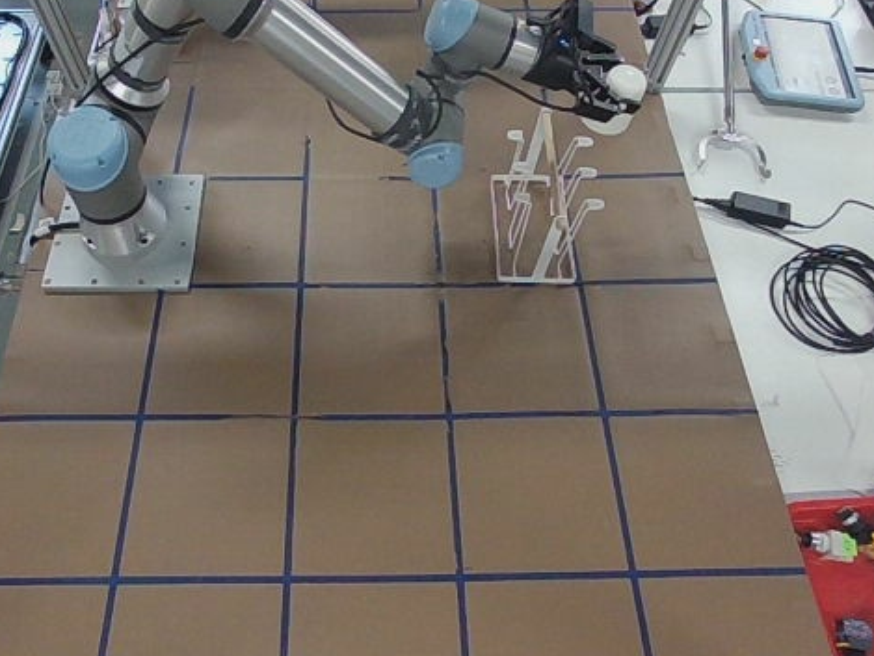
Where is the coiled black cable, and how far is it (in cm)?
(834, 298), 123.6 cm
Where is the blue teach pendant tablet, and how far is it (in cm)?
(802, 62), 152.0 cm
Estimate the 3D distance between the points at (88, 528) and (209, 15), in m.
0.710
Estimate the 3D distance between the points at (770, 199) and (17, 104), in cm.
225.9
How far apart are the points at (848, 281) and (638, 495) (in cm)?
64.5
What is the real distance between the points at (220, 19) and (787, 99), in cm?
127.2
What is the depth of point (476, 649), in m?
0.899
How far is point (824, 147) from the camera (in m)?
1.425
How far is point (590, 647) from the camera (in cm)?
89.9
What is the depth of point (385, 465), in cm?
102.5
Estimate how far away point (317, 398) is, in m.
1.080
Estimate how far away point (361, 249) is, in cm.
121.9
